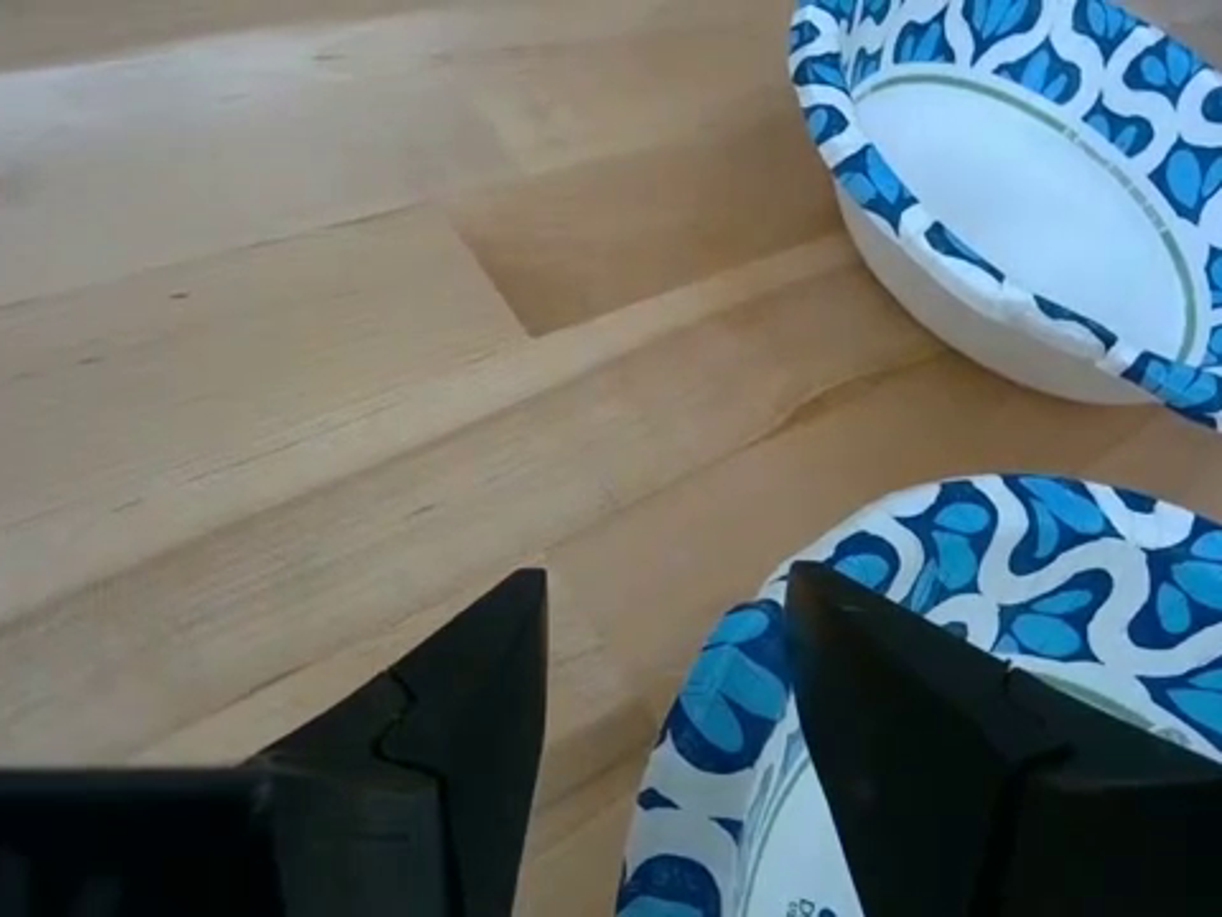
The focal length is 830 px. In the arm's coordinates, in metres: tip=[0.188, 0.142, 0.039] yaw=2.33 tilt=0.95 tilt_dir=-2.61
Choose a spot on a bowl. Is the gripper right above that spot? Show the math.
Bowl: at (1103, 225)
Going straight down, the gripper lands at: (561, 708)
Gap right in the image ≈ 0.175 m
Gap up in the image ≈ 0.167 m
Image right, in the arm's axes = (cos(yaw), sin(yaw)) = (cos(2.33), sin(2.33)) = (-0.688, 0.725)
Image up, in the arm's axes = (-sin(yaw), cos(yaw)) = (-0.725, -0.688)
Move = gap right × image right + gap up × image up = 0.175 × (-0.688, 0.725) + 0.167 × (-0.725, -0.688) = (-0.241, 0.012) m
New position = tip + move = (0.188, 0.142) + (-0.241, 0.012) = (-0.053, 0.154) m
Distance to move = √((-0.241)² + 0.012²) = 0.241 m
Lined up (within 0.02 m)? 0.241 ≥ 0.02, so no
